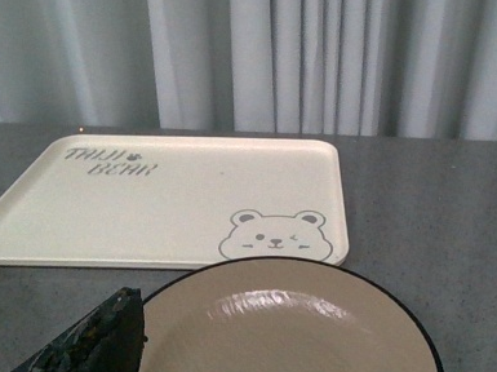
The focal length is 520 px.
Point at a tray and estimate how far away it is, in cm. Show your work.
Position in the image: (101, 202)
Edge pixels: (0, 198), (342, 205)
Apparent span = √((342 - 0)² + (205 - 198)²) = 342 px
Physical span ≈ 37.8 cm
Depth = focal length · physical span / apparent span = 520 · 37.8 / 342 = 57.5 cm
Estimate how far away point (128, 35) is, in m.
0.70
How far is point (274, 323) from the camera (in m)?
0.40
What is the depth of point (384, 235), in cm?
53.4
